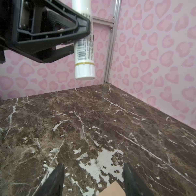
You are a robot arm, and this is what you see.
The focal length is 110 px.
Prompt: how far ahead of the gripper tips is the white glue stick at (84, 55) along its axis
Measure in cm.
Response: The white glue stick at (84, 55) lies ahead of the gripper tips, along the gripper axis, by 7.2cm.

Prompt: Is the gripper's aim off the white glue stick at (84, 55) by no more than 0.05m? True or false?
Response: False.

